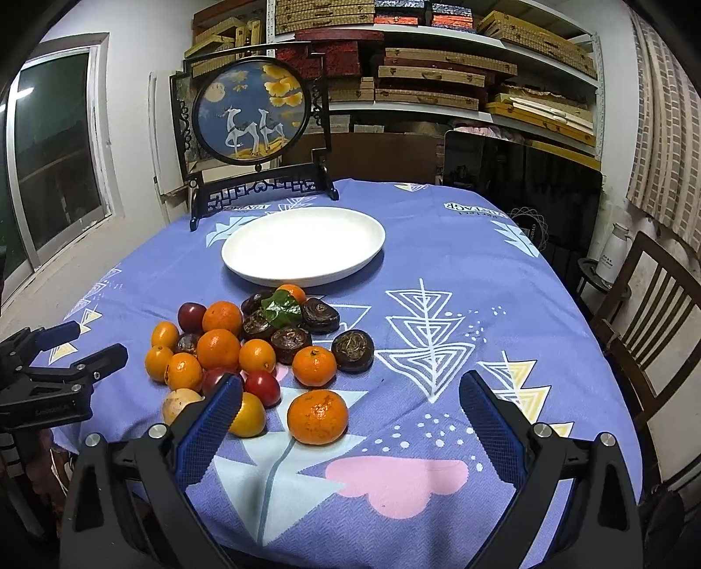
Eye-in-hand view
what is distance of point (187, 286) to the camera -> 36.8 centimeters
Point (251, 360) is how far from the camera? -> 22.4 centimeters
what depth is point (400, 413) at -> 20.4 centimeters
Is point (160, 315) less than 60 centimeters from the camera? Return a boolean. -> true
